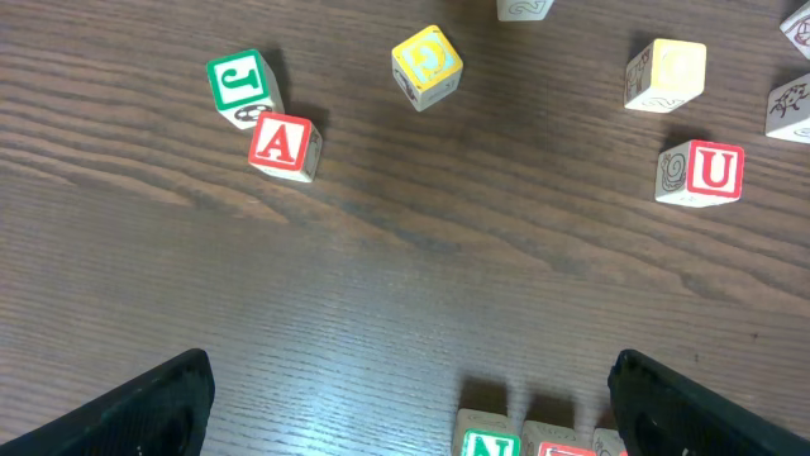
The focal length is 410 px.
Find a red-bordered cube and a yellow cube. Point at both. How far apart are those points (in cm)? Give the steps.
Red-bordered cube: at (285, 146), depth ≈ 22.3 cm
Yellow cube: at (665, 82), depth ≈ 22.6 cm
Offset in the image plane ≈ 21.2 cm
Depth offset = 22.6 − 22.3 = 0.3 cm
Total distance = √(offset in the image plane² + depth offset²) = √(21.2² + 0.3²) = 21.2 cm
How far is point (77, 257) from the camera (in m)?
0.249
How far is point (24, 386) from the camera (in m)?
0.243
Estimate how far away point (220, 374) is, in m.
0.244
